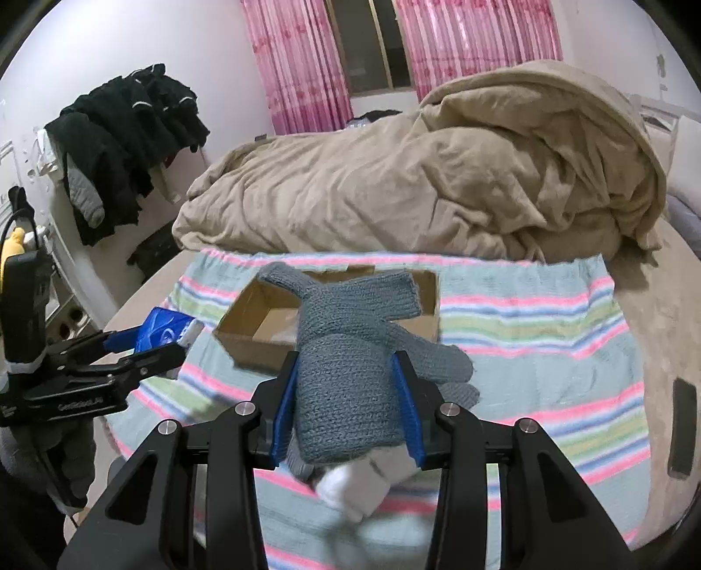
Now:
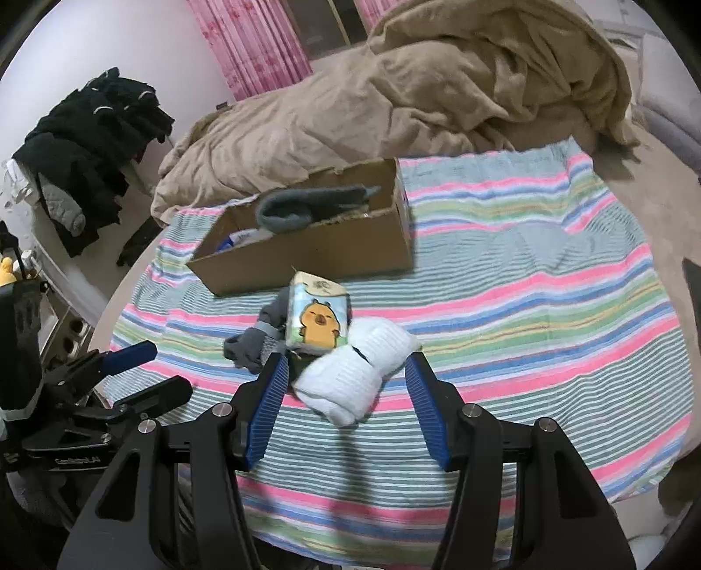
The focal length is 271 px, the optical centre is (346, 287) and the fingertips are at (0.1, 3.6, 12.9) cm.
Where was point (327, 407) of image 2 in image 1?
[341, 507]
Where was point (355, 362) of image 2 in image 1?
[370, 475]
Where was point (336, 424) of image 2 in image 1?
[346, 518]
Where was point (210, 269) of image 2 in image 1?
[236, 345]
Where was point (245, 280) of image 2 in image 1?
[269, 363]
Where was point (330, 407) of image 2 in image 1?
[343, 508]
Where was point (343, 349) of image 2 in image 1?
[361, 462]
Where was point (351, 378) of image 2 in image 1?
[365, 486]
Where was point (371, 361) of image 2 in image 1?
[383, 473]
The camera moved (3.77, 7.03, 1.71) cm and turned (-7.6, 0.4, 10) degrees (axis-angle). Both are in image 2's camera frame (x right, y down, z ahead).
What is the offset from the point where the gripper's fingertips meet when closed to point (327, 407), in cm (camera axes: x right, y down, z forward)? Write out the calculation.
Match in image 1: (341, 507)
Lens distortion: too large to triangulate
Depth ~ 16.7 cm
Right of the camera ~ -1.2 cm
Down from the camera ~ 7.9 cm
From the fingertips = (right, down, depth) - fingertips = (-1.2, 7.9, 16.7) - (0.1, 3.6, 12.9) = (-1.3, 4.3, 3.8) cm
Between the fingers? no
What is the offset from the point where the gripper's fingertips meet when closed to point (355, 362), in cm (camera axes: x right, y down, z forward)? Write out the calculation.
Match in image 1: (370, 475)
Lens distortion: too large to triangulate
Depth ~ 18.3 cm
Right of the camera ~ 0.7 cm
Down from the camera ~ 5.2 cm
From the fingertips = (right, down, depth) - fingertips = (0.7, 5.2, 18.3) - (0.1, 3.6, 12.9) = (0.6, 1.6, 5.4) cm
Between the fingers? no
